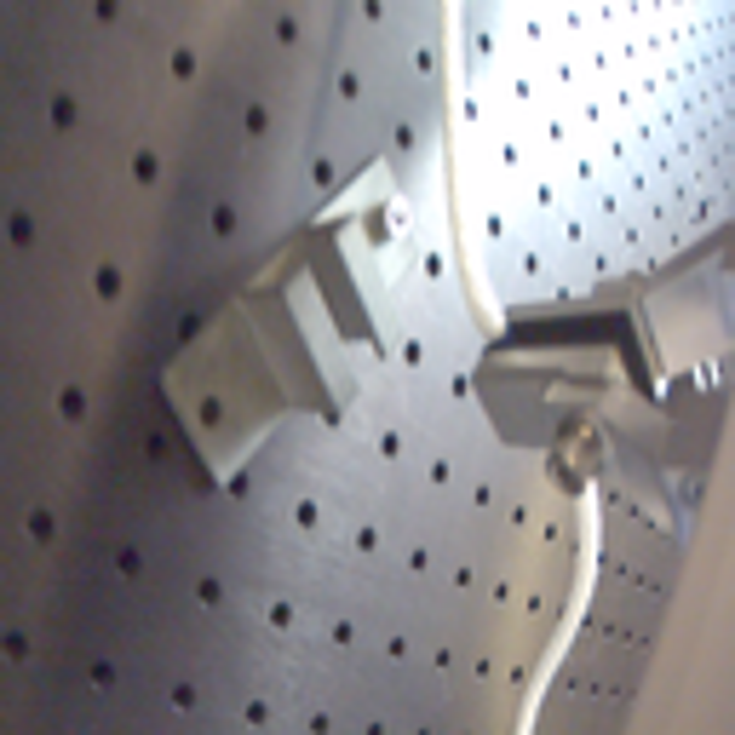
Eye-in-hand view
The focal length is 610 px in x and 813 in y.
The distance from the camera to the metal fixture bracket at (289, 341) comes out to 15.0 cm.
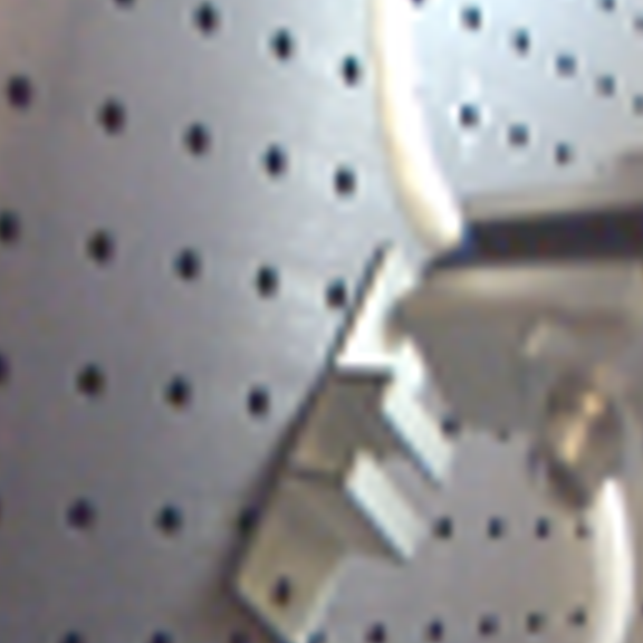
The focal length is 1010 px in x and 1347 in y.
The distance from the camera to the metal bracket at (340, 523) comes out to 27.1 cm.
